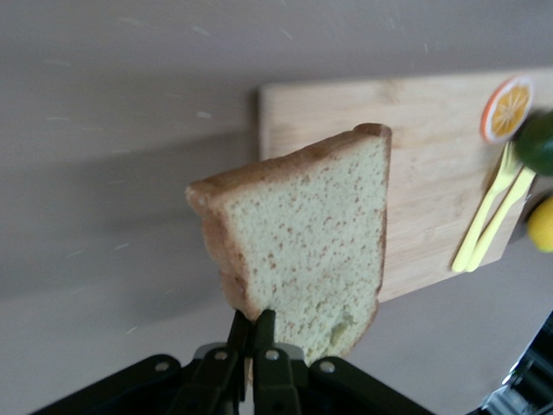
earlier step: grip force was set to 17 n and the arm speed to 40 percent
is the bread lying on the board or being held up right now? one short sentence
the bread is being held up by the gripper.
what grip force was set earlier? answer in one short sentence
the grip force was set to 17 n.
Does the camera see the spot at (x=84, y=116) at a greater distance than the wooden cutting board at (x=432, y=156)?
no
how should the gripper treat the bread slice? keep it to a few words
grip gently, don't squash it
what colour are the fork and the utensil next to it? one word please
yellow
